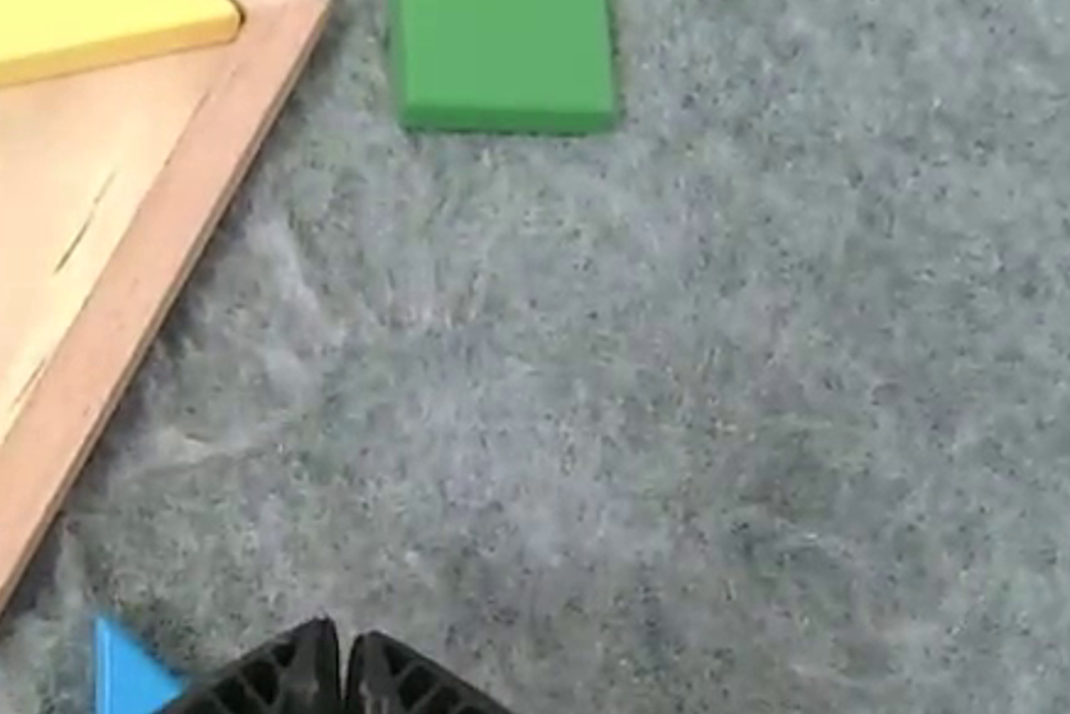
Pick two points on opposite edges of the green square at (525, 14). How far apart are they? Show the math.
True size ~ 3.7 cm
Edge pixels: (386, 14), (609, 14)
Size in the image = 609 - 386 = 223 px
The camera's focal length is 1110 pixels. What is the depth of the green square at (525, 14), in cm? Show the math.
Depth = focal length * true size / size in the image = 1110 * 3.7 / 223 = 18.4 cm
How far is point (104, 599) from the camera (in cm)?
16.5
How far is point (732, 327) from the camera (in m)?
0.191
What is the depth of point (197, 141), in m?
0.167
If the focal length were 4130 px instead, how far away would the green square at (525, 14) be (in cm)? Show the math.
Depth = focal length * true size / size in the image = 4130 * 3.7 / 223 = 68.5 cm
